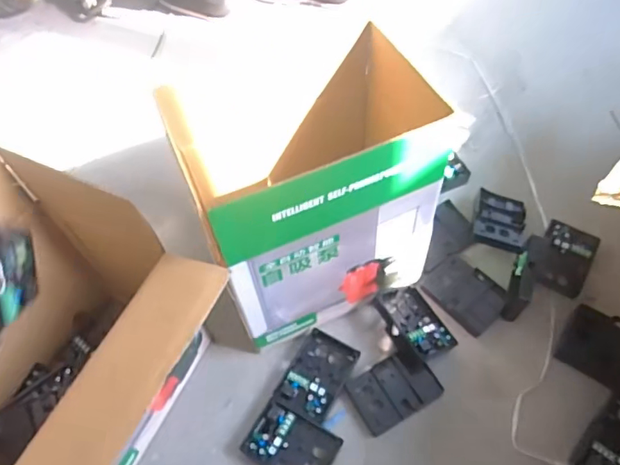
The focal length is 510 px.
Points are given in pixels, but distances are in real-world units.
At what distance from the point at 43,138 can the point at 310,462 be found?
2.868ft

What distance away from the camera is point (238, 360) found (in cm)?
82.2

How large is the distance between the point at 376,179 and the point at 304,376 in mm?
354

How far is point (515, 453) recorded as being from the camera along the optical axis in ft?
2.367

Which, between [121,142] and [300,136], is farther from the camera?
[121,142]

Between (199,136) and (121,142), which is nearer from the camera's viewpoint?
(121,142)

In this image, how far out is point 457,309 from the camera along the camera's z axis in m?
0.818

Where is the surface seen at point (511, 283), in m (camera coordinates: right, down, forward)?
(0.337, 0.086, 0.853)

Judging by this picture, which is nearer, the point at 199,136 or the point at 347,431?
the point at 347,431

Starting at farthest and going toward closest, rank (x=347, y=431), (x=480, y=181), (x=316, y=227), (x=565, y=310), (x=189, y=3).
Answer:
(x=189, y=3) > (x=480, y=181) > (x=565, y=310) > (x=347, y=431) > (x=316, y=227)

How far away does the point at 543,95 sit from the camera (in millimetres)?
1099

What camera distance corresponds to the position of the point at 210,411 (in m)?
0.780

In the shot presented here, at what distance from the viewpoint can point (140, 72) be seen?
46.62 inches

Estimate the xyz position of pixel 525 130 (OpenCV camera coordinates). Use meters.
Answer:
(0.439, -0.207, 1.037)

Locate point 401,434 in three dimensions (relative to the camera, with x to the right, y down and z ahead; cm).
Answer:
(13.1, 29.1, 73.7)

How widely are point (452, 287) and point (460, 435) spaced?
23.0cm

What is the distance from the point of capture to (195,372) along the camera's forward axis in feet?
2.666

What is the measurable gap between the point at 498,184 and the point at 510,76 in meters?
0.312

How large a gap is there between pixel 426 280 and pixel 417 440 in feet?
0.841

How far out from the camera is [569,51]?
1.151 meters

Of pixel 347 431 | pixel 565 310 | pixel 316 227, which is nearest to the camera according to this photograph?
pixel 316 227

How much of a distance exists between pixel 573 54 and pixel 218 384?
1032 millimetres

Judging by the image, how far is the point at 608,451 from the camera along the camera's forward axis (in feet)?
2.265
